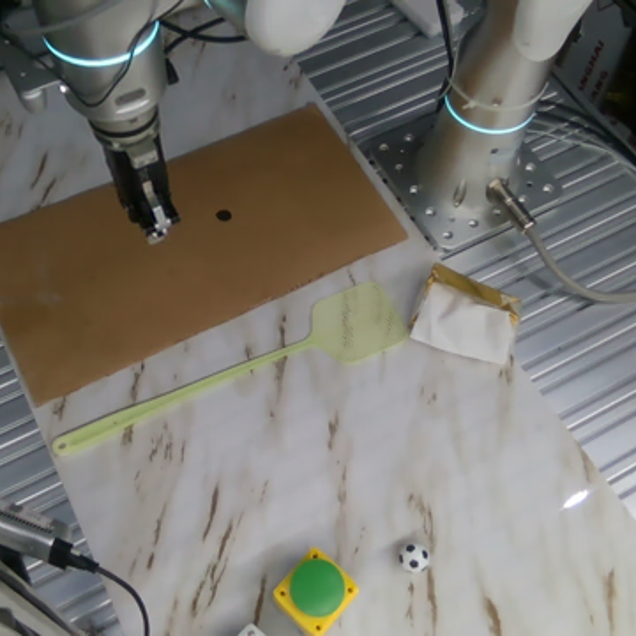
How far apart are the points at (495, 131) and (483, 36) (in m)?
0.145
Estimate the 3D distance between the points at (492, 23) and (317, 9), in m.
0.401
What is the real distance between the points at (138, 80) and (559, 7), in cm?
48.8
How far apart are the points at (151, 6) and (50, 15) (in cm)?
8.3
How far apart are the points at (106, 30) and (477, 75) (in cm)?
53.2
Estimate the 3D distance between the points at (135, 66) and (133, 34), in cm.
3.5
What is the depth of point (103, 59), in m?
0.682
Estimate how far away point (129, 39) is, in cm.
67.7
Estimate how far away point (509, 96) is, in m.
1.027
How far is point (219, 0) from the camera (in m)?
0.647
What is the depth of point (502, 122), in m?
1.071
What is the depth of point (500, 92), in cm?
102.3
